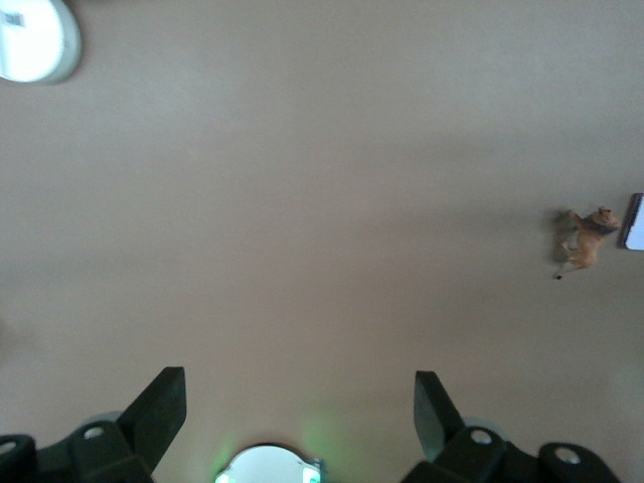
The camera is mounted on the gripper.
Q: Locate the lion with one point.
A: (586, 235)
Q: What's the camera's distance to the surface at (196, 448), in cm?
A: about 69.5 centimeters
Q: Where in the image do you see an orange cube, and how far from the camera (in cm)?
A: not in view
